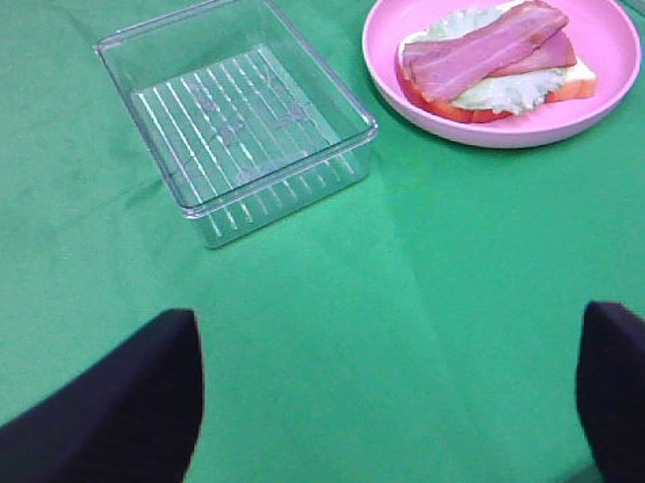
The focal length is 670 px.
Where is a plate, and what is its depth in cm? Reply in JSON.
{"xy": [602, 33], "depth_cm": 54.2}
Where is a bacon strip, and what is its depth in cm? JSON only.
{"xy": [446, 71], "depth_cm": 49.4}
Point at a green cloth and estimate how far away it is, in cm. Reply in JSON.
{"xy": [391, 331], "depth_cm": 39.2}
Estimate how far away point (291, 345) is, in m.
0.387
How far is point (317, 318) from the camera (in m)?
0.399
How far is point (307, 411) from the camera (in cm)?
36.3
